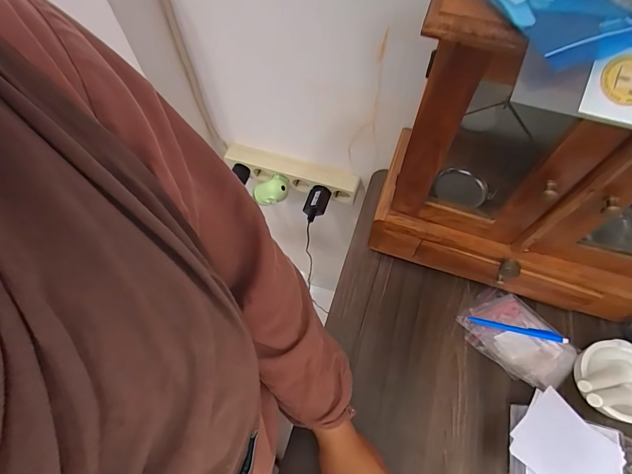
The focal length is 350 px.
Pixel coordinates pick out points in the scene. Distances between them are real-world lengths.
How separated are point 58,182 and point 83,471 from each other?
11.2cm

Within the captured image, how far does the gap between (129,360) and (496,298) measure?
53.5 centimetres

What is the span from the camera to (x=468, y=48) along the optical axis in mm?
249

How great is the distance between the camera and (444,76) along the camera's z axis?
286 millimetres

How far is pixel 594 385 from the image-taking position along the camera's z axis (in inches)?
17.31

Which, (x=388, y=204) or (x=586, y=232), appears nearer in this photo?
(x=586, y=232)

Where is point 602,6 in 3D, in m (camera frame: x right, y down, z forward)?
(0.185, -0.148, 0.230)

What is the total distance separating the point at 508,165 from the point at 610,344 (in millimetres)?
286

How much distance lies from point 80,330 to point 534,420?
1.644 ft

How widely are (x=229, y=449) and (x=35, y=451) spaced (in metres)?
0.098

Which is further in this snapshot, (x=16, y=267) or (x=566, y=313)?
(x=566, y=313)

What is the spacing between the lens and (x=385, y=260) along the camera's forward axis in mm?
591

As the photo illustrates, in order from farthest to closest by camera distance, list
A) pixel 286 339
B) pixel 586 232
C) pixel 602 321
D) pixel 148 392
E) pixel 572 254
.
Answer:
pixel 602 321 > pixel 572 254 > pixel 586 232 > pixel 286 339 > pixel 148 392

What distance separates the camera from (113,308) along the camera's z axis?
149mm

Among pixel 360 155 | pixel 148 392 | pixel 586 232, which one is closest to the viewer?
pixel 148 392

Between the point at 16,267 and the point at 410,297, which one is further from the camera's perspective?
the point at 410,297

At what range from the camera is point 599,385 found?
44.2cm

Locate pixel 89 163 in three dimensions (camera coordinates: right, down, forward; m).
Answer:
(-0.099, -0.032, 0.155)

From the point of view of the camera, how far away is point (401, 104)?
53.4 cm

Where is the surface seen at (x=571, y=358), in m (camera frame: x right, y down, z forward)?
(0.357, 0.170, 0.495)

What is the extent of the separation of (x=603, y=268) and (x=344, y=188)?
0.427 m

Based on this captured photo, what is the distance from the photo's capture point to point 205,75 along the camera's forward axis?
2.065ft

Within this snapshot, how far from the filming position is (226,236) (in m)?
0.289
